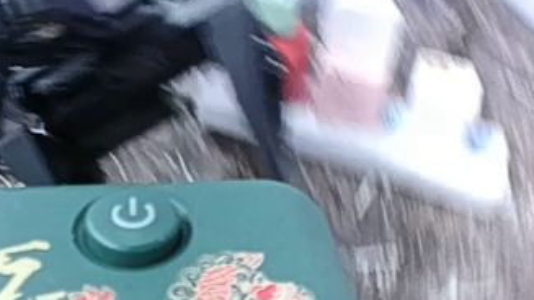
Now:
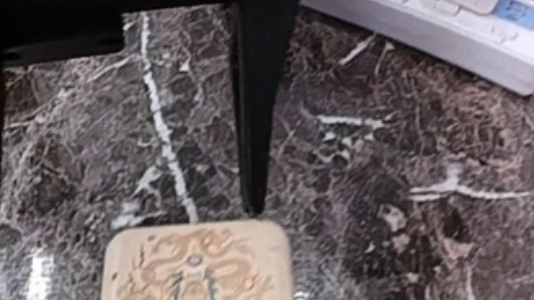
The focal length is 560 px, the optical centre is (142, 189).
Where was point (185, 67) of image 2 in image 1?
hidden
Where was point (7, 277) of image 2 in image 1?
out of view
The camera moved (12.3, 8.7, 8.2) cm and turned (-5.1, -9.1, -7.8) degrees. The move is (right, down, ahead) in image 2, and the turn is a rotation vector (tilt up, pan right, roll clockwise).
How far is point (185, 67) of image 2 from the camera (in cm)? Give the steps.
Match in image 1: hidden, so can't triangulate
Estimated depth ~ 36.0 cm
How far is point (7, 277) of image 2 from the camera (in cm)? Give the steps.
Match in image 1: out of view, so can't triangulate
Estimated depth ~ 27.7 cm
